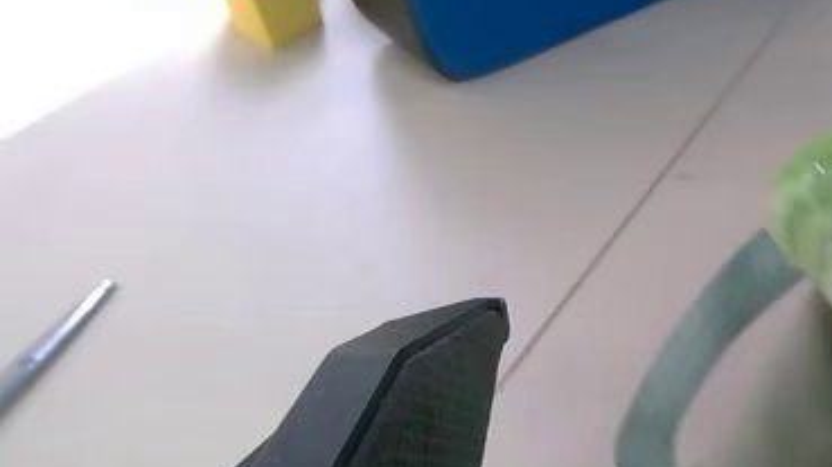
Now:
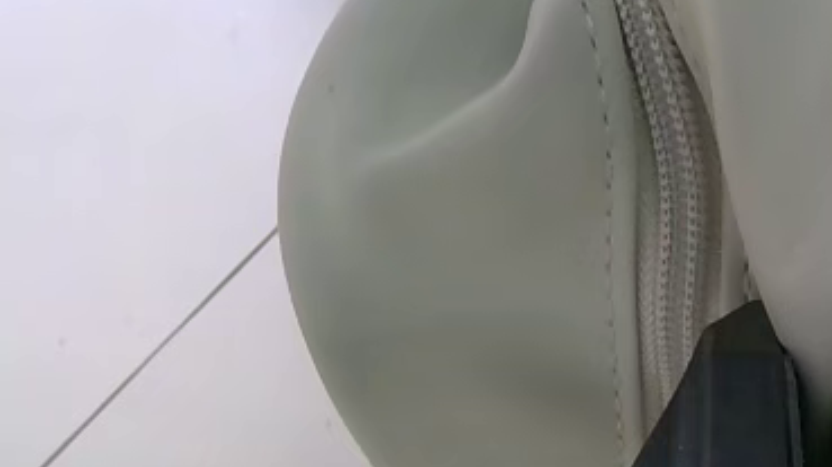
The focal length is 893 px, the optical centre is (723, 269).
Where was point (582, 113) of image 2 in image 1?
out of view
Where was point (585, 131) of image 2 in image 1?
out of view
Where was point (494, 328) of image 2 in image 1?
out of view
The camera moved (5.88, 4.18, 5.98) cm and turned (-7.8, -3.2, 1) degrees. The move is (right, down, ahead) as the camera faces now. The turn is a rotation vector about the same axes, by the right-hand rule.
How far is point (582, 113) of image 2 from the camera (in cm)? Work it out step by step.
In image 1: out of view, so can't triangulate
Depth ≈ 9.4 cm
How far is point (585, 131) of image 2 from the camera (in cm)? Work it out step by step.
In image 1: out of view, so can't triangulate
Depth ≈ 9.4 cm
